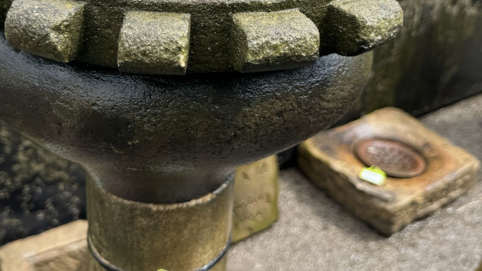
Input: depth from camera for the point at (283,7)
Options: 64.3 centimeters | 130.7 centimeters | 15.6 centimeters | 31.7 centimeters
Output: 64.3 centimeters
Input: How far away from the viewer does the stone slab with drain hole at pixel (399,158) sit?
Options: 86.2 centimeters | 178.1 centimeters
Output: 178.1 centimeters
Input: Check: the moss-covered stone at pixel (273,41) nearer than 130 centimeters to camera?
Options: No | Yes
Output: Yes
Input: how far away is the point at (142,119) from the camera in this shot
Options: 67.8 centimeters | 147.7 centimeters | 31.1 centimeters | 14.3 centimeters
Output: 67.8 centimeters
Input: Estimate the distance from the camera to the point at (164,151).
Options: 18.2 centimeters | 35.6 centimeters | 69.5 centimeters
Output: 69.5 centimeters
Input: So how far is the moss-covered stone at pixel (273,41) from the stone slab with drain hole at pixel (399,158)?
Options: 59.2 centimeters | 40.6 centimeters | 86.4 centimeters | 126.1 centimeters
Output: 126.1 centimeters
